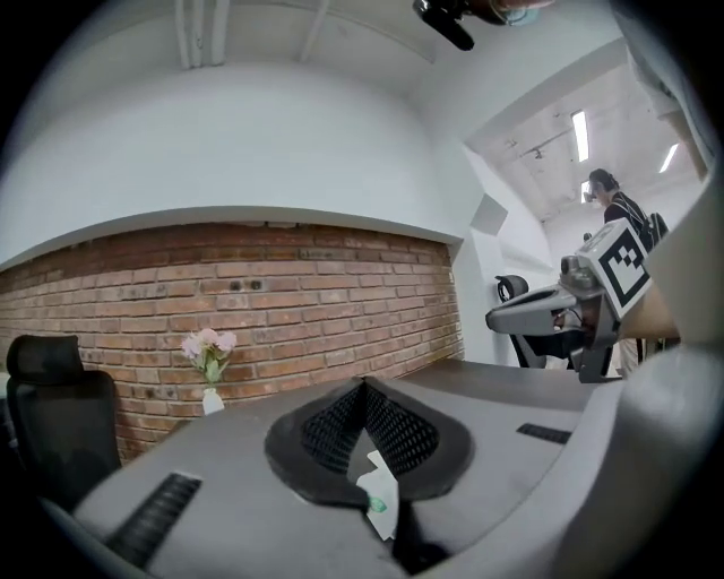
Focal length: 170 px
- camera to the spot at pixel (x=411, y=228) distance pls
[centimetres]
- 78.0 cm
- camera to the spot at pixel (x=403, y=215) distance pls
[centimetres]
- 73.7 cm
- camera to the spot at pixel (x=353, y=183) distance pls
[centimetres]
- 64.6 cm
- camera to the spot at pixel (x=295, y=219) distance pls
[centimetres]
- 59.2 cm
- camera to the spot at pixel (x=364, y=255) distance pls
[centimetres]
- 77.1 cm
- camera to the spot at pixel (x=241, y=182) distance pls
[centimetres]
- 44.7 cm
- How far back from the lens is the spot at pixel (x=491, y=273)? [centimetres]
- 90.2 cm
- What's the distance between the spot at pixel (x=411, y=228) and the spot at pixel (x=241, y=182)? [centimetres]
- 72.6 cm
